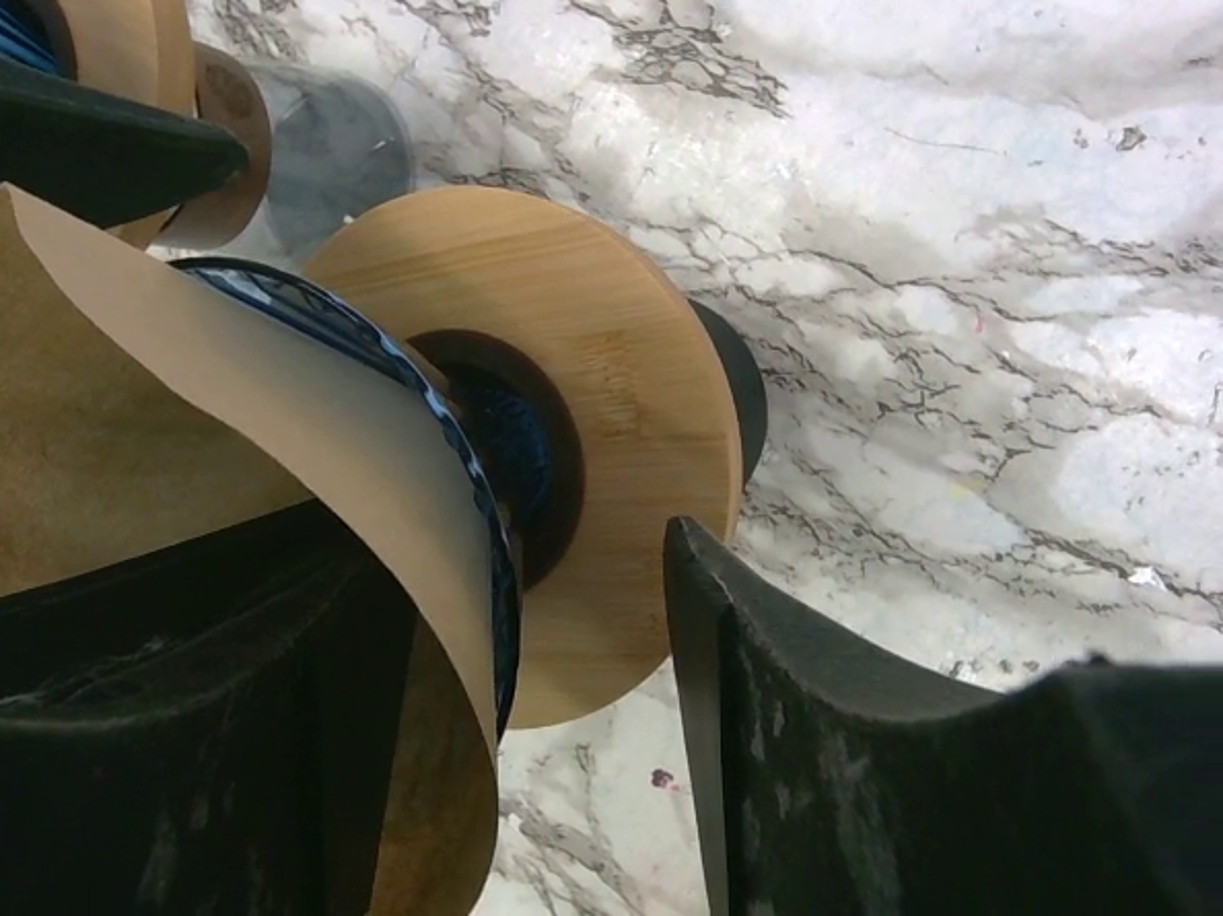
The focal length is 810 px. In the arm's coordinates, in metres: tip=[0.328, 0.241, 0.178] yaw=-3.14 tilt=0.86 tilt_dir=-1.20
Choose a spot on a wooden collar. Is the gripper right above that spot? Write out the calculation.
Wooden collar: pixel (606, 383)
Spot straight below the gripper: (579, 515)
Error right in the picture ~ 0.007 m
Error up in the picture ~ 0.027 m
Picture right, in the arm's axes = (cos(yaw), sin(yaw)) = (cos(-3.14), sin(-3.14)) = (-1.000, -0.002)
Picture up, in the arm's axes = (-sin(yaw), cos(yaw)) = (0.002, -1.000)
Move = error right * picture right + error up * picture up = 0.007 * (-1.000, -0.002) + 0.027 * (0.002, -1.000) = (-0.007, -0.027) m
Goal = tip + move = (0.328, 0.241) + (-0.007, -0.027) = (0.321, 0.214) m
Distance to move = sqrt((-0.007)**2 + (-0.027)**2) = 0.028 m
Lined up (within 0.02 m)? 0.028 >= 0.02, so no
